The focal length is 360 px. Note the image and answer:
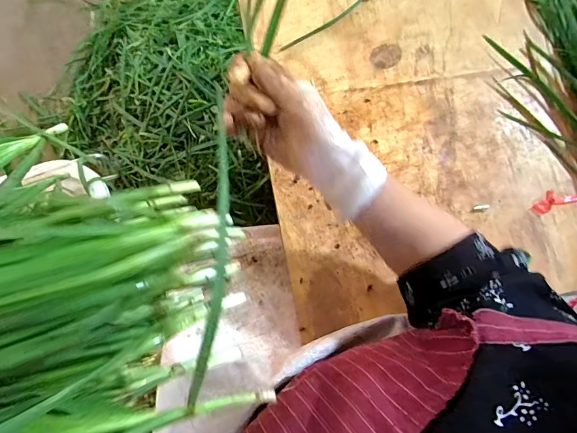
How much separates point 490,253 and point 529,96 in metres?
0.32

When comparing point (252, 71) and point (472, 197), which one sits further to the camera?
point (472, 197)

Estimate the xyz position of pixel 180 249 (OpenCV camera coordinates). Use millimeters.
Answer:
(-61, 19, 205)

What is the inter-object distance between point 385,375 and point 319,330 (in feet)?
0.53

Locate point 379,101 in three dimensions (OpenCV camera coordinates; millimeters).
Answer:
(122, -154, 489)

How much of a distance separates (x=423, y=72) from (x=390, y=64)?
47mm

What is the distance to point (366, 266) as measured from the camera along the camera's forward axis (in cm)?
44.5

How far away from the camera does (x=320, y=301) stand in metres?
0.43

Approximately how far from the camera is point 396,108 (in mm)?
491

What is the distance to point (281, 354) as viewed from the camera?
39.0 cm

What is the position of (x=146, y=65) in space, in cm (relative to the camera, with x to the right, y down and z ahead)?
(-34.1, -36.2, 86.4)

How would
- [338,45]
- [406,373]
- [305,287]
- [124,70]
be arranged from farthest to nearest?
[124,70]
[338,45]
[305,287]
[406,373]

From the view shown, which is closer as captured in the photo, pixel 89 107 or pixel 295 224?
pixel 295 224

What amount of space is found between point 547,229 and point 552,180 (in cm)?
6.9

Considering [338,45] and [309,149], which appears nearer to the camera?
[309,149]

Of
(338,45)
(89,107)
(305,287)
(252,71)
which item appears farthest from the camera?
(89,107)

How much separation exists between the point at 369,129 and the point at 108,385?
404mm

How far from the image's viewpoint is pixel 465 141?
1.620ft

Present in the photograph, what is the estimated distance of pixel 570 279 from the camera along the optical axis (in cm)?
46.6

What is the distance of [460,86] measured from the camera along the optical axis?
0.51m

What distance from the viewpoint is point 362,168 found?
317 mm

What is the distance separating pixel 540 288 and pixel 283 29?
0.42 meters

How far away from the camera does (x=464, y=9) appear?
541 mm
